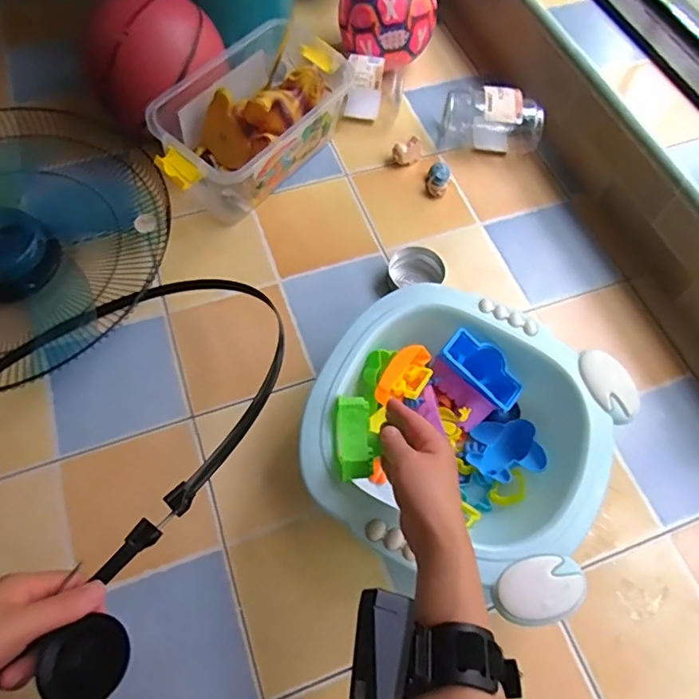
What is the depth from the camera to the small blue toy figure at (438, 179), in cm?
79.5
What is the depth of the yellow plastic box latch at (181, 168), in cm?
66.6
